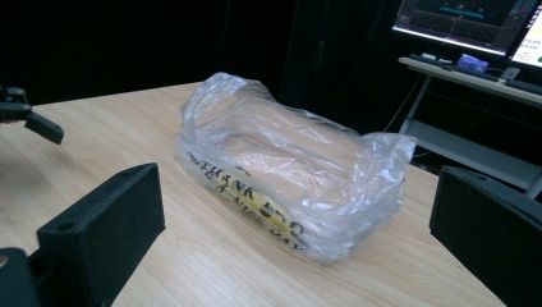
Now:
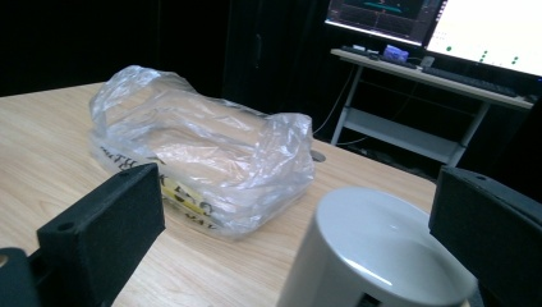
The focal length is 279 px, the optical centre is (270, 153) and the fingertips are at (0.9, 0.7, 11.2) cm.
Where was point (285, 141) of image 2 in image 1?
[387, 164]
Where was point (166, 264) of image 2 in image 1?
[255, 283]
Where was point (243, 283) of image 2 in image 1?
out of view
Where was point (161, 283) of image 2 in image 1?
[251, 304]
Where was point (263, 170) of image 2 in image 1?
[365, 196]
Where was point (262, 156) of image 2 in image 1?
[363, 180]
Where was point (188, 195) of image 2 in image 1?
[278, 212]
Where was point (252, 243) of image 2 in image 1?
[340, 270]
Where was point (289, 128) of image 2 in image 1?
[391, 150]
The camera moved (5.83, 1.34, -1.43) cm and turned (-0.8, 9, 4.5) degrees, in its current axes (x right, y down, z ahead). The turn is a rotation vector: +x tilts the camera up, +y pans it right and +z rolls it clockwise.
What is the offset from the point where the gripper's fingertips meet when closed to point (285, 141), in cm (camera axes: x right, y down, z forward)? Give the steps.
Same point in image 1: (387, 164)
Lens distortion: small
With the camera's turn undone = (387, 164) rotated by (0.8, -9, -4.5) degrees = (339, 153)
Disparity in x = 339 - 285 = 54 px
Pixels from centre = 339 - 270 = 69 px
Depth = (focal length * move right - pixels from centre * move ahead) / disparity = (279 * 5.83 - 69 * (-1.43)) / 54 = (1626.57 - (-98.67)) / 54 = 1725.24 / 54 = 31.9 cm
Right of the camera = (x - centre x) * depth / focal length = (285 - 270) * 31.9 / 279 = 1.7 cm
Down from the camera = (y - centre y) * depth / focal length = (141 - 153) * 31.9 / 279 = -1.4 cm
From the fingertips = (right, down, depth) - fingertips = (1.7, -1.4, 31.9) - (0.9, 0.7, 11.2) = (0.8, -2.1, 20.7) cm
Would the fingertips close on that exact spot? no
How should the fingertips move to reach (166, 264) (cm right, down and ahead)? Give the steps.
Same point in image 1: (255, 283)
Lens distortion: small
With the camera's turn undone = (255, 283) rotated by (0.8, -9, -4.5) degrees = (221, 283)
Disparity in x = 221 - 166 = 55 px
Pixels from centre = 221 - 270 = -49 px
Depth = (focal length * move right - pixels from centre * move ahead) / disparity = (279 * 5.83 - (-49) * (-1.43)) / 55 = (1626.57 - 70.07) / 55 = 1556.5 / 55 = 28.3 cm
Right of the camera = (x - centre x) * depth / focal length = (166 - 270) * 28.3 / 279 = -10.5 cm
Down from the camera = (y - centre y) * depth / focal length = (264 - 153) * 28.3 / 279 = 11.3 cm
From the fingertips = (right, down, depth) - fingertips = (-10.5, 11.3, 28.3) - (0.9, 0.7, 11.2) = (-11.4, 10.6, 17.1) cm
Would the fingertips close on that exact spot? no
